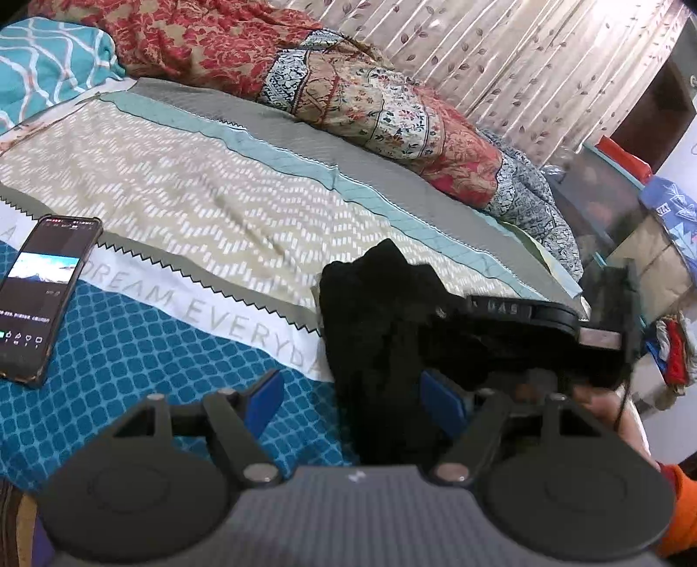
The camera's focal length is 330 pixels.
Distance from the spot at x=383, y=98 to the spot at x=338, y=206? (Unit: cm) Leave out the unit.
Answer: 39.0
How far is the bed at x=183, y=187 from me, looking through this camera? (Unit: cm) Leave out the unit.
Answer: 30.5
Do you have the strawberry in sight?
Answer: No.
